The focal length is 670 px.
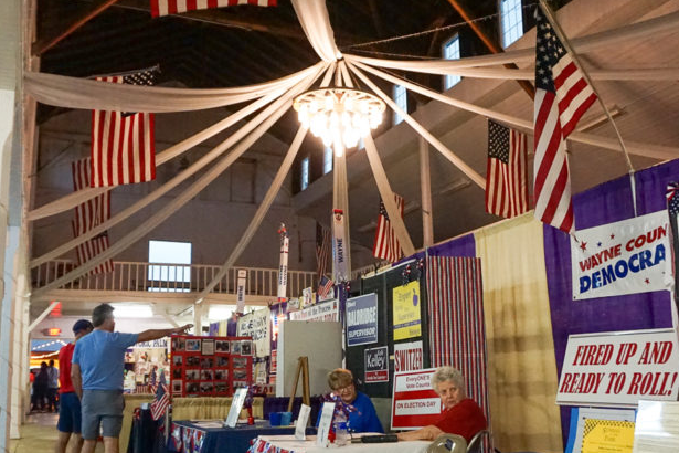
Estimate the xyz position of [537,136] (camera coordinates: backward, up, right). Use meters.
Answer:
(-3.87, 0.51, 1.13)

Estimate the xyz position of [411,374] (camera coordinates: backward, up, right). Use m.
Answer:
(-5.36, -1.19, 0.58)

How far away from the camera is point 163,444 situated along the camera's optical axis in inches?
250

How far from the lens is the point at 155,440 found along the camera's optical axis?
24.9ft

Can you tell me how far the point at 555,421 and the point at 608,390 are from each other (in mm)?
1108

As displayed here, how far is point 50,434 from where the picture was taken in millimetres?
13113

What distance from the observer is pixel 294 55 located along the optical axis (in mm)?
15335

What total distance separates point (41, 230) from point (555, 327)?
16244 mm

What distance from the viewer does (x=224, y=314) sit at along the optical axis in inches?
793

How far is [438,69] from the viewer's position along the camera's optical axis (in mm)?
5857

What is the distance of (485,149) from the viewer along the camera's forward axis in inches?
503

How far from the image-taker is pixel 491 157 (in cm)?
860

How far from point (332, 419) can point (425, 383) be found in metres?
1.55

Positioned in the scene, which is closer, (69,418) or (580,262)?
(580,262)

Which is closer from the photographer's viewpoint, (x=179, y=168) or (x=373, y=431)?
(x=373, y=431)

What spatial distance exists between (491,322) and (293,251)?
1425cm

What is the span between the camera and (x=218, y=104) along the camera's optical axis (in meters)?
6.45

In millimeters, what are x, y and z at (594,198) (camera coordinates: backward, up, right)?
(-4851, 199, 1832)

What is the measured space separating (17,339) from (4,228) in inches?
350

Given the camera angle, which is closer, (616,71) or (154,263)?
(616,71)

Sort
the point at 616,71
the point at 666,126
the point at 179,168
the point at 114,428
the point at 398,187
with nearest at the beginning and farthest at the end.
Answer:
the point at 616,71
the point at 114,428
the point at 666,126
the point at 398,187
the point at 179,168

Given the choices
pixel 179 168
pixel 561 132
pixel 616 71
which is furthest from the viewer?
pixel 179 168

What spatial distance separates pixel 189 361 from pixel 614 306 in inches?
174
